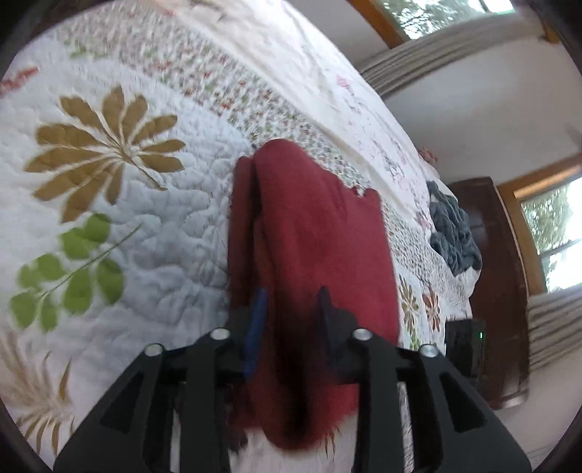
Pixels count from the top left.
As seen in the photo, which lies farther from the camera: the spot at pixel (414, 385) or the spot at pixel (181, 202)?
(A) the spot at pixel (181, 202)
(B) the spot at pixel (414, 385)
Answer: (A)
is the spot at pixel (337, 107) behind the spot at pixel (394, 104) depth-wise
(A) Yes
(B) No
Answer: (B)
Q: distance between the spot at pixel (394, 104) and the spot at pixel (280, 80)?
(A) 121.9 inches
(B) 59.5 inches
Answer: (B)
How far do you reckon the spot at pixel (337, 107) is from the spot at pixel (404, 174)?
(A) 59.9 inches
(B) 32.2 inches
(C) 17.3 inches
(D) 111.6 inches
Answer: (C)
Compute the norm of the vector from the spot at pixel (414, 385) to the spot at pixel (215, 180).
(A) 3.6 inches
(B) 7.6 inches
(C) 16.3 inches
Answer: (B)
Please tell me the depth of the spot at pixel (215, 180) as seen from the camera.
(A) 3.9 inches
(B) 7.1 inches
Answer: (B)
